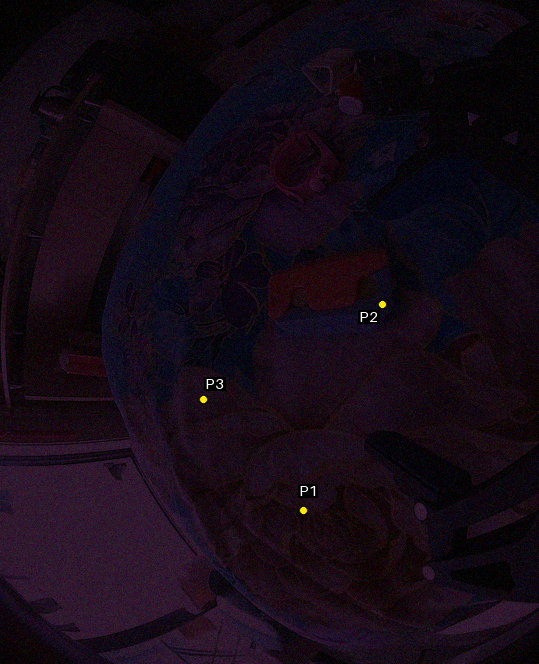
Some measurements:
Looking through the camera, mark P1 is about 125 mm away.
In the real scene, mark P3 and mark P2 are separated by 136 mm, point to point.
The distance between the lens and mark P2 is 111 mm.
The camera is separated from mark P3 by 171 mm.
